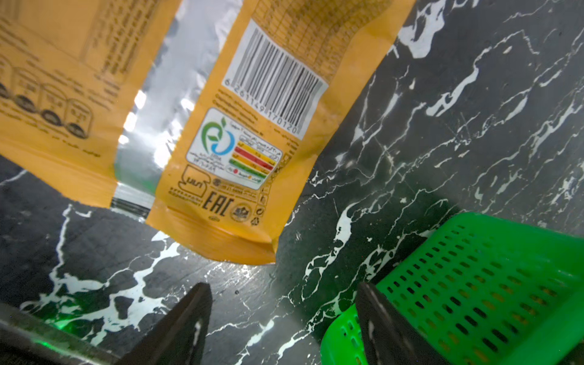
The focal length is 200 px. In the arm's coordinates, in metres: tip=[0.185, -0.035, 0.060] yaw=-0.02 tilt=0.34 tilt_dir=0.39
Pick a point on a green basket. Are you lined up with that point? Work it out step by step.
Green basket: pixel (487, 288)
Spot straight below the gripper: (272, 256)
Gap right in the image ≈ 0.133 m
Gap up in the image ≈ -0.027 m
Image right, in the arm's axes = (cos(yaw), sin(yaw)) = (cos(-0.02), sin(-0.02)) = (1.000, -0.020)
Image up, in the arm's axes = (-sin(yaw), cos(yaw)) = (0.020, 1.000)
Move = gap right × image right + gap up × image up = 0.133 × (1.000, -0.020) + (-0.027) × (0.020, 1.000) = (0.132, -0.030) m
Target = tip + move = (0.185, -0.035) + (0.132, -0.030) = (0.317, -0.065) m
Length of the move = √(0.132² + (-0.030)²) = 0.135 m
Lined up (within 0.02 m)? 0.135 ≥ 0.02, so no
